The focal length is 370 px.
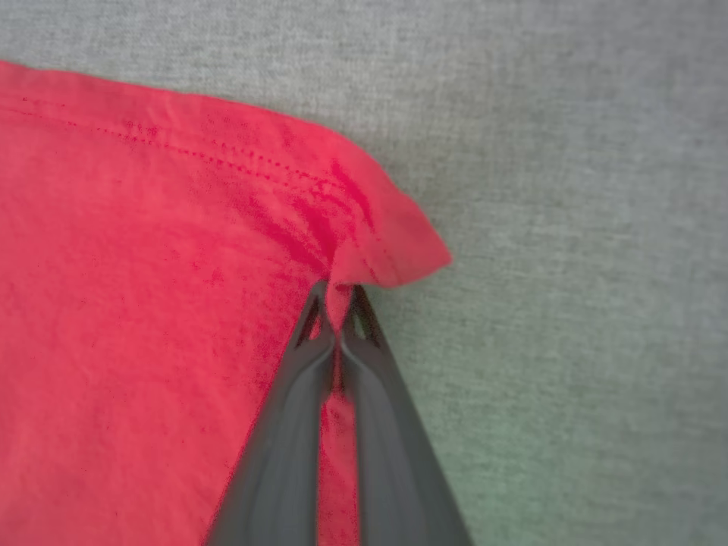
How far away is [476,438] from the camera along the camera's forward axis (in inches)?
3.90

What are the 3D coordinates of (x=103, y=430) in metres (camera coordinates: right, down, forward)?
(-0.082, 0.050, 0.110)

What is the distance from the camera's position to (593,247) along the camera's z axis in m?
0.094

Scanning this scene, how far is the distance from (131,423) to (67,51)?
118 millimetres

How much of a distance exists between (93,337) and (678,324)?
0.527 ft

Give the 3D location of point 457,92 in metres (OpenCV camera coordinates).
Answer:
(0.023, -0.045, 0.095)

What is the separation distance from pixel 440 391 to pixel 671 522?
0.068 metres

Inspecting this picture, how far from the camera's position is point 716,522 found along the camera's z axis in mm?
96

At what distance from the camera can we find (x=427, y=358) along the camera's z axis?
98 millimetres

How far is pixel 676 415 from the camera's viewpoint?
0.095 metres

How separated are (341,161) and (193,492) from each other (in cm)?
10.6

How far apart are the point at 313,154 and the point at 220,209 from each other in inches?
1.17

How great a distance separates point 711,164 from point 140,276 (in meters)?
0.152

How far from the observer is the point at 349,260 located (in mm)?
94

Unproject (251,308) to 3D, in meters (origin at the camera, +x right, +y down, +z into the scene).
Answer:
(-0.032, 0.010, 0.102)

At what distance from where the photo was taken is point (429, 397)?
99 mm

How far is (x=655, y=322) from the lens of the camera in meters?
0.094

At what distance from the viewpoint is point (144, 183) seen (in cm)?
10.1
